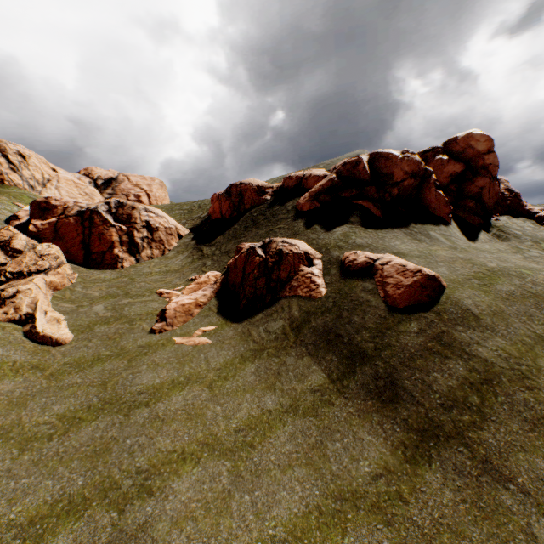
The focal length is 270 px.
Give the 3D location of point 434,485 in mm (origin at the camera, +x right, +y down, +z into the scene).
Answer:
(4266, 5603, 7129)

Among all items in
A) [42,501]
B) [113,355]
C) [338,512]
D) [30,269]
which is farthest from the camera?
[30,269]

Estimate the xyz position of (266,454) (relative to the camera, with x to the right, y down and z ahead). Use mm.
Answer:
(-169, 5593, 8344)

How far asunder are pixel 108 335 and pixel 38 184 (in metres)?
43.6

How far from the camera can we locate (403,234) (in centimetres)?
1753

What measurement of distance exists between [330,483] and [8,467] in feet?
31.5

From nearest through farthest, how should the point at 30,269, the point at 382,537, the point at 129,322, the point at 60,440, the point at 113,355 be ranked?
the point at 382,537, the point at 60,440, the point at 113,355, the point at 129,322, the point at 30,269

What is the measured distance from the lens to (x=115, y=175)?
5497 centimetres

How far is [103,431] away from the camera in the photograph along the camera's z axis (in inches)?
365

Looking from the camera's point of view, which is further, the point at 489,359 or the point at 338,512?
the point at 489,359

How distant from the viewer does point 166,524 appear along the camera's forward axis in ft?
22.2

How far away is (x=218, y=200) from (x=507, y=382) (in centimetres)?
2665

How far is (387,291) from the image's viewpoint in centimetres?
1245

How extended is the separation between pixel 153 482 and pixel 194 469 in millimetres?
1125

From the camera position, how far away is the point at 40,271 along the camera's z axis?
56.0ft

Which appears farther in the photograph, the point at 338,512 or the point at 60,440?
the point at 60,440

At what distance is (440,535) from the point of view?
20.7 feet

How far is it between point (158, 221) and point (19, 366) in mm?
16587

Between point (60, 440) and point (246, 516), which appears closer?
point (246, 516)

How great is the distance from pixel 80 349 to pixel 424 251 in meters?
18.9

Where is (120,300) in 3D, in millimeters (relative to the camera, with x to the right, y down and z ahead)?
(-9701, 1821, 17391)

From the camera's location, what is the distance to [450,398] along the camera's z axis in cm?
869

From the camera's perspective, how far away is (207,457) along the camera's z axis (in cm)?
833
